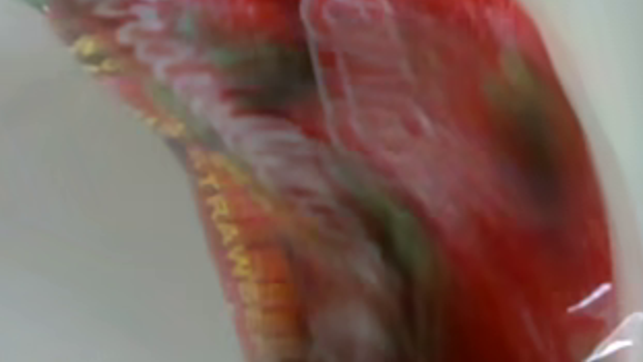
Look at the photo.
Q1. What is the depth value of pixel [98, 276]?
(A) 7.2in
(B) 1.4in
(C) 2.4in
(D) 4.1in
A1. (D)

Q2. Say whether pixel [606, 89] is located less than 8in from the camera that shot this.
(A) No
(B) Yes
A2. (B)

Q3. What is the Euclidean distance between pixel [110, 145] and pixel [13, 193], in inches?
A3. 0.7in.

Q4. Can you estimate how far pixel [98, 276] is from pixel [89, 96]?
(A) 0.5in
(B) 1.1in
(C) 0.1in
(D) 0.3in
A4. (B)

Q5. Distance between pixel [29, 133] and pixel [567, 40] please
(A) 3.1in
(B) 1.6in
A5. (A)

